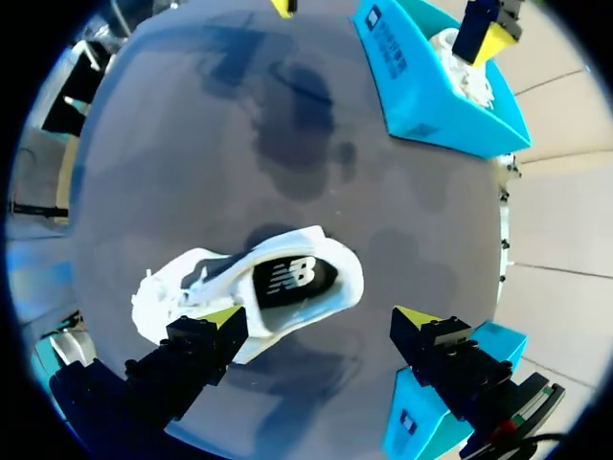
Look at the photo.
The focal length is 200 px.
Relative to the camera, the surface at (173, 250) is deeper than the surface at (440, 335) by 6.1 inches.
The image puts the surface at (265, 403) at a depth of 9.7 inches.
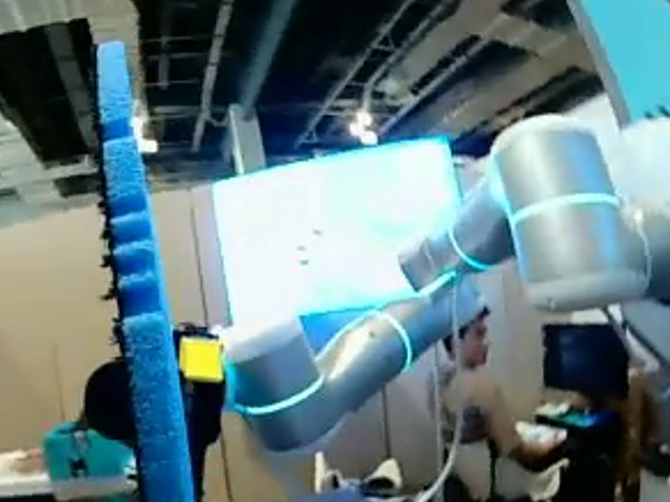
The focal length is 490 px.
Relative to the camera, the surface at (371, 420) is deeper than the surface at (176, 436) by 84.7 inches.
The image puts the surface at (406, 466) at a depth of 85.9 inches.
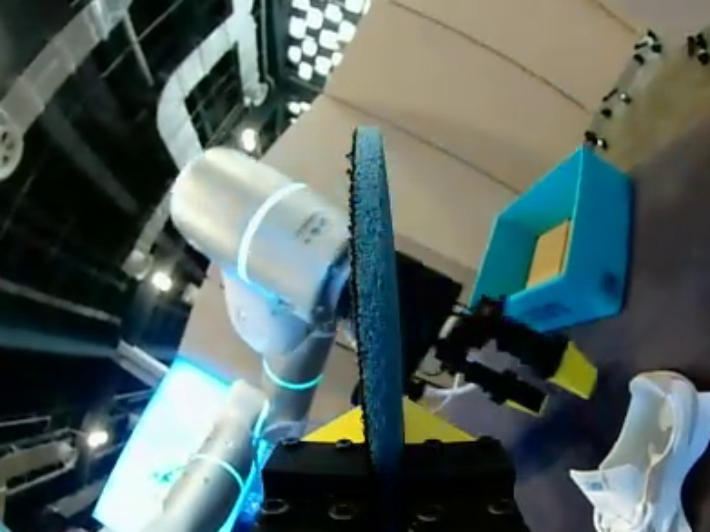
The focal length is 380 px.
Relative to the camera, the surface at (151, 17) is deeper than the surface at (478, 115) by 47.1 inches.
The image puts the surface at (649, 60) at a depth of 69.9 inches.
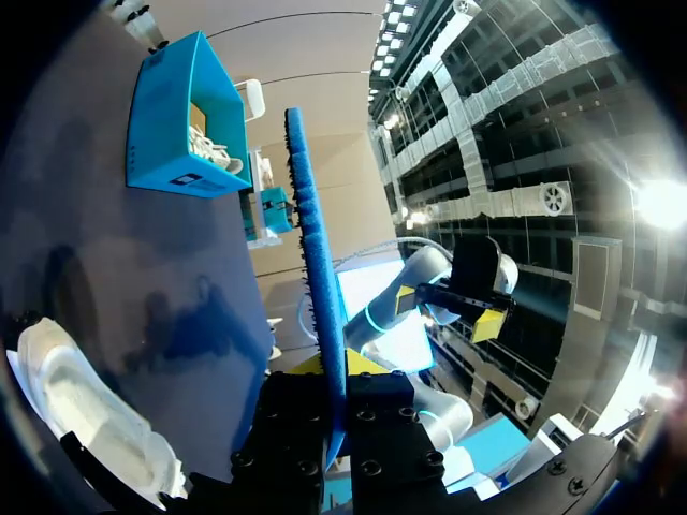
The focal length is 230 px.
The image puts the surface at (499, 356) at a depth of 156.8 inches.
